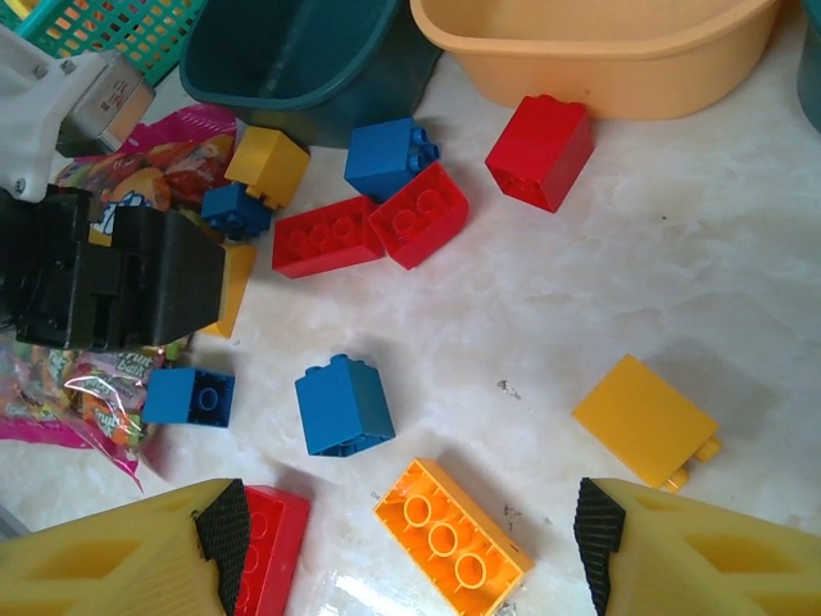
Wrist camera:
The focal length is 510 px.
Would cropping away the right half of this picture keep the red brick at (267, 553) in view?

yes

From the camera's view, would pushing the red brick at (267, 553) on its left side make it slide toward the orange brick at (452, 540)?

yes

In a Cartesian frame with y pointing up over the image, would subtracting the y of the blue brick at (344, 406) from the y of the red brick at (267, 553) give a negative or positive number?

negative

